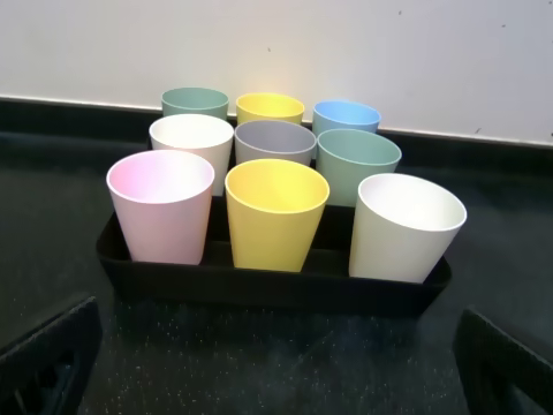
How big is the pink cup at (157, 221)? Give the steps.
True size ≈ 8.7 cm
Edge pixels: (155, 260), (162, 150)
Size in the image = √((162 - 155)² + (260 - 150)²) = 110 px
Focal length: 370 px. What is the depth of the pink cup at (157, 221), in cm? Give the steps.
Depth = focal length · true size / size in the image = 370 · 8.7 / 110 = 29.3 cm
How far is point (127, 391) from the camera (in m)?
0.224
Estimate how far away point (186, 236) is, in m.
0.263
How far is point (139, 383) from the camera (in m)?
0.229
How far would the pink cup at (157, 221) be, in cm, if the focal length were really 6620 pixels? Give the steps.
Depth = focal length · true size / size in the image = 6620 · 8.7 / 110 = 523.6 cm
